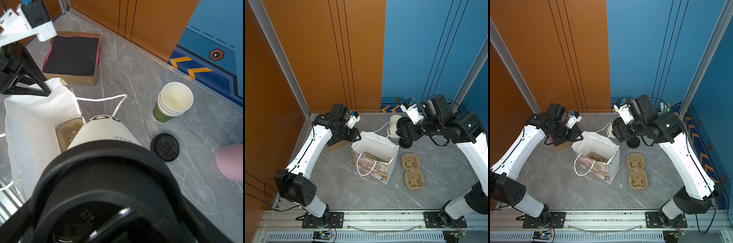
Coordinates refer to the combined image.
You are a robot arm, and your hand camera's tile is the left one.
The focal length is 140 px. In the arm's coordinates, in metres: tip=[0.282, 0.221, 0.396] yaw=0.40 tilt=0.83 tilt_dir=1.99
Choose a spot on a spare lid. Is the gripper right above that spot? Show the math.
Spare lid: at (164, 147)
Going straight down, the gripper lands at: (111, 179)
Gap right in the picture ~ 0.174 m
Gap up in the picture ~ 0.094 m
Picture right, in the arm's axes = (cos(yaw), sin(yaw)) = (cos(0.40), sin(0.40)) = (0.921, 0.389)
Picture up, in the arm's axes = (-sin(yaw), cos(yaw)) = (-0.389, 0.921)
Move = gap right * picture right + gap up * picture up = 0.174 * (0.921, 0.389) + 0.094 * (-0.389, 0.921) = (0.124, 0.154) m
Goal = tip + move = (0.282, 0.221) + (0.124, 0.154) = (0.406, 0.375) m
Length of the move = sqrt(0.124**2 + 0.154**2) = 0.198 m
Lined up (within 0.02 m)? 0.198 >= 0.02, so no
